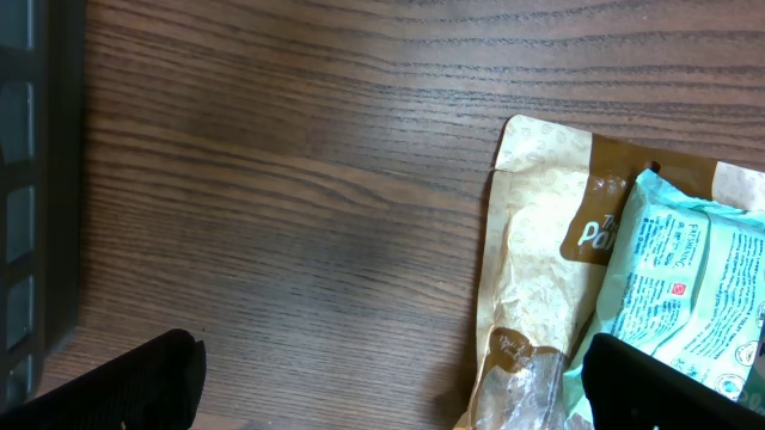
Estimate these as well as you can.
1. Are my fingertips within 0.4 metres of the pale green packet at 681,299? True or false?
True.
2. To grab the tan snack bag at 567,171, do I steer left or right?
Right.
3. How much farther forward along the approach axis is the tan snack bag at 567,171 than the fingertips (m)?
Approx. 0.107 metres.
